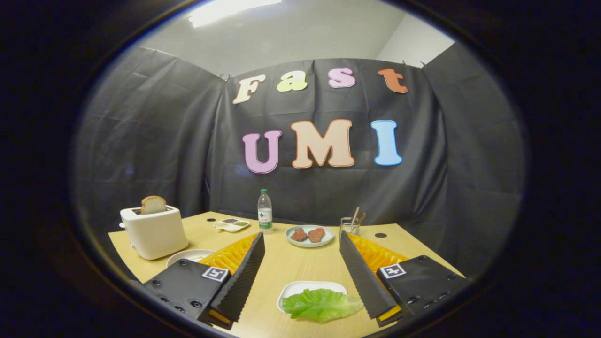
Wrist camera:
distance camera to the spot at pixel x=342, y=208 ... 0.92 m
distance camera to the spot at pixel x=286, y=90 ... 1.03 m
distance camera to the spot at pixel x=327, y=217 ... 0.94 m
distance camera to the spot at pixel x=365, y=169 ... 0.90 m
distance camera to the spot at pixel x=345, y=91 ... 0.94 m
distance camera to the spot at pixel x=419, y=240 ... 0.69 m
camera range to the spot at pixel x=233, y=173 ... 1.09 m
